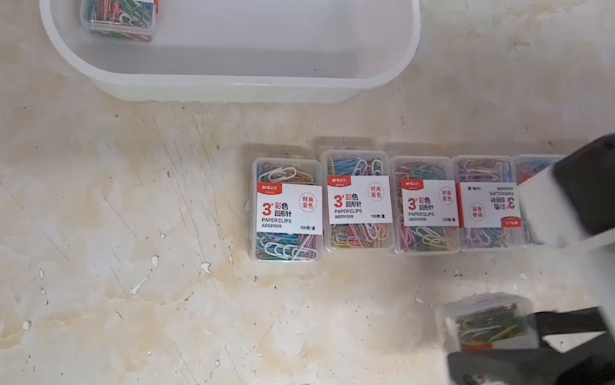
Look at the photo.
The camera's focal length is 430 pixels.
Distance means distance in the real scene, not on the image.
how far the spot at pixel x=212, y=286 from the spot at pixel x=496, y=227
212 millimeters

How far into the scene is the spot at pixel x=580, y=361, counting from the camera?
197 millimeters

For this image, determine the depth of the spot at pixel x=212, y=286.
300 millimeters

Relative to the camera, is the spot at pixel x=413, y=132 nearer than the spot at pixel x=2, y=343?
nope

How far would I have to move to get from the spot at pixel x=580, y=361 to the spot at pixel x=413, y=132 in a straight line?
204 millimeters

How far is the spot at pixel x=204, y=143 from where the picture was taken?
313 millimeters

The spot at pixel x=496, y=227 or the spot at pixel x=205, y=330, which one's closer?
the spot at pixel x=205, y=330

